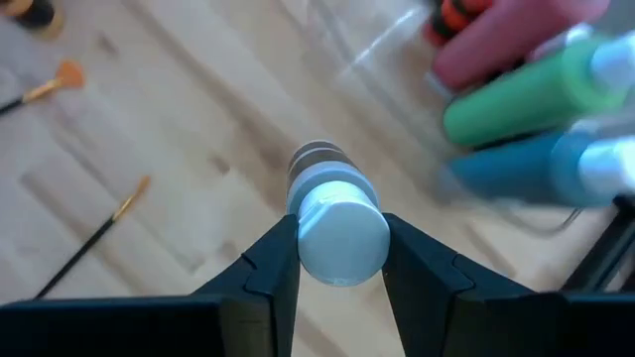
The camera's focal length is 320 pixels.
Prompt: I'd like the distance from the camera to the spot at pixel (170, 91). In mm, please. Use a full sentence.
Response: The range from the camera to the spot at pixel (170, 91) is 289 mm.

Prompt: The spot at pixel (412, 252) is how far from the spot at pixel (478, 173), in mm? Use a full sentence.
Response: A string stretched from the spot at pixel (478, 173) to the spot at pixel (412, 252) would measure 212 mm.

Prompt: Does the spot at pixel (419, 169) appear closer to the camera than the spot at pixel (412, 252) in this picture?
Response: no

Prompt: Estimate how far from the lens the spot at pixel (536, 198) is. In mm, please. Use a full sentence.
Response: From the viewpoint of this photo, the spot at pixel (536, 198) is 205 mm away.

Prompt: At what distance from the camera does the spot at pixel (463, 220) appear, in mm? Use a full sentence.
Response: From the lens, the spot at pixel (463, 220) is about 323 mm away.

